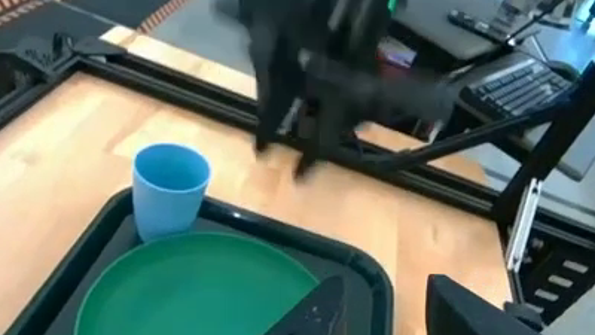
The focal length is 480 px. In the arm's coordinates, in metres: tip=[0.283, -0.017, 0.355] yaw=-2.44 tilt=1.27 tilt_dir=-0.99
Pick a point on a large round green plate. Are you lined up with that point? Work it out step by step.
Large round green plate: at (188, 298)
Where the gripper would land if it went straight down: below the picture
Gap right in the picture: about -0.058 m
Gap up in the picture: about 0.269 m
Picture right, in the arm's axes = (cos(yaw), sin(yaw)) = (cos(-2.44), sin(-2.44)) = (-0.764, -0.645)
Picture up, in the arm's axes = (-sin(yaw), cos(yaw)) = (0.645, -0.764)
Move = gap right * picture right + gap up * picture up = -0.058 * (-0.764, -0.645) + 0.269 * (0.645, -0.764) = (0.218, -0.168) m
New position = tip + move = (0.283, -0.017) + (0.218, -0.168) = (0.501, -0.185) m
Length of the move = sqrt(0.218^2 + (-0.168)^2) = 0.275 m
Lined up (within 0.02 m)? 0.275 >= 0.02, so no
